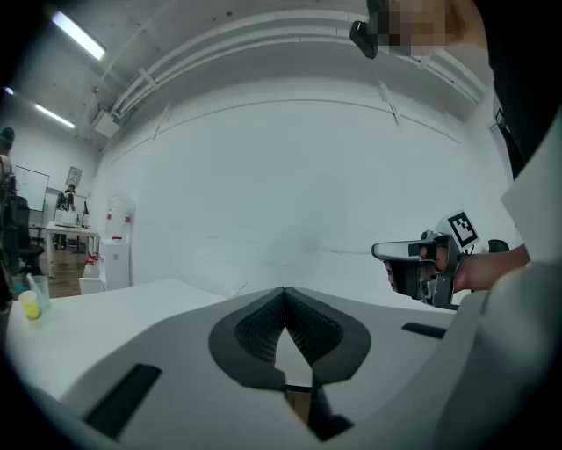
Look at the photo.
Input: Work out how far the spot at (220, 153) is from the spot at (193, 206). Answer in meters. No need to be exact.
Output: About 0.42 m, straight-line.
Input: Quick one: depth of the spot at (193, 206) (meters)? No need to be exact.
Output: Close to 0.83 m.
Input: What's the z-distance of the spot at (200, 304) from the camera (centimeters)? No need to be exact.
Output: 53 cm, roughly.
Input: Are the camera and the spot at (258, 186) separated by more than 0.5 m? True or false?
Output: true
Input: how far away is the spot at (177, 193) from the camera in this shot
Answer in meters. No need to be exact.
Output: I'd estimate 0.87 m.
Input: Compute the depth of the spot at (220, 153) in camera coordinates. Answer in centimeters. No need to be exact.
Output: About 83 cm from the camera.
